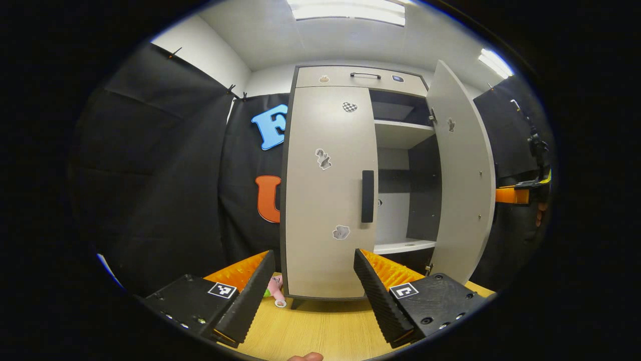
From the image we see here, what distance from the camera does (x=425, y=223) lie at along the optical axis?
48.0 cm

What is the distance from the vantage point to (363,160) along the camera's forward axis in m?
0.39

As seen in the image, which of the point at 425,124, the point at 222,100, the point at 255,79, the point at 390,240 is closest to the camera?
the point at 425,124

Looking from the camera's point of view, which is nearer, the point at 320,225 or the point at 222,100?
the point at 320,225

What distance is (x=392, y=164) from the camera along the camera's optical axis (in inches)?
25.00

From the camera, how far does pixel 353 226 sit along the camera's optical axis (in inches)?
15.07

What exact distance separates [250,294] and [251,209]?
87.0 centimetres

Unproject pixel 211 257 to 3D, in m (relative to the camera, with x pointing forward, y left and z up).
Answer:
(0.649, 0.604, -0.474)

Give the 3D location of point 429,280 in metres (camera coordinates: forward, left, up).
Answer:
(0.063, -0.068, -0.068)

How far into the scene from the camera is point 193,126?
1.886 ft

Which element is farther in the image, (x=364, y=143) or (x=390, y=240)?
(x=390, y=240)

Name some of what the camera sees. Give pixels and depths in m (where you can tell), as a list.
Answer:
- shoe cabinet (328,190): 0.394 m
- small pink-and-green toy (273,288): 0.492 m
- light wooden tabletop (320,331)

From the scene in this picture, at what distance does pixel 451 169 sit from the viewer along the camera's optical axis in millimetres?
341

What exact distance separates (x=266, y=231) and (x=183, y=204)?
499 mm

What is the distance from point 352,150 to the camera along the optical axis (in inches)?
15.66

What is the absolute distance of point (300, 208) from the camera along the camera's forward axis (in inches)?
15.53

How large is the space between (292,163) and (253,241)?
71.3 centimetres

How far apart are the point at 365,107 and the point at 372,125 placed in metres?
0.07
